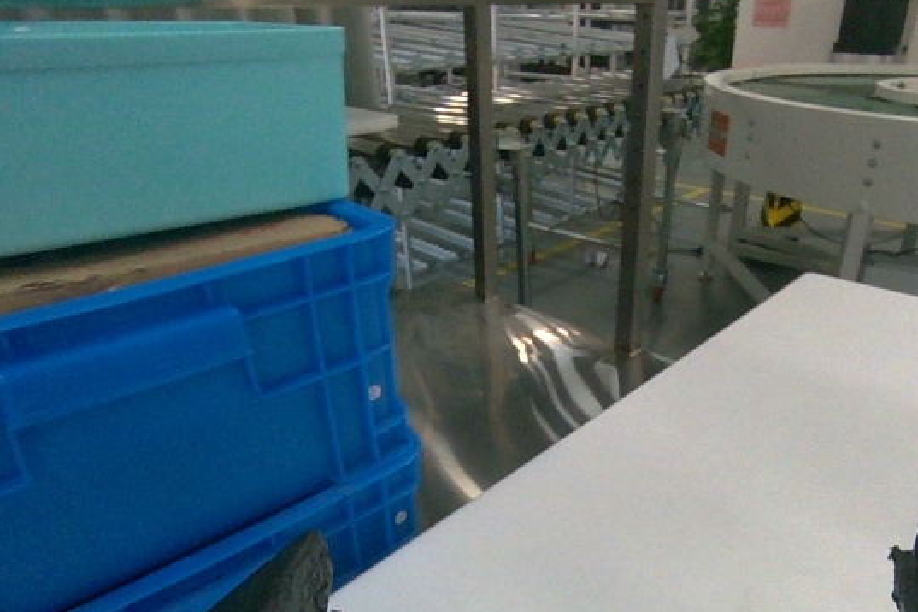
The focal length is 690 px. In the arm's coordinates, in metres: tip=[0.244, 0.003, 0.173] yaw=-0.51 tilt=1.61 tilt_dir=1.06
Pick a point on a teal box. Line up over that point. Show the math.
Teal box: pixel (163, 122)
Spot straight below the gripper: below the picture
Error right in the picture: about -0.221 m
Error up in the picture: about 0.324 m
Picture right, in the arm's axes = (cos(yaw), sin(yaw)) = (cos(-0.51), sin(-0.51)) = (0.873, -0.488)
Picture up, in the arm's axes = (-sin(yaw), cos(yaw)) = (0.488, 0.873)
Move = error right * picture right + error up * picture up = -0.221 * (0.873, -0.488) + 0.324 * (0.488, 0.873) = (-0.035, 0.391) m
New position = tip + move = (0.244, 0.003) + (-0.035, 0.391) = (0.209, 0.394) m
Distance to move = sqrt((-0.035)^2 + 0.391^2) = 0.393 m
Already lined up (within 0.02 m)? 0.393 >= 0.02, so no
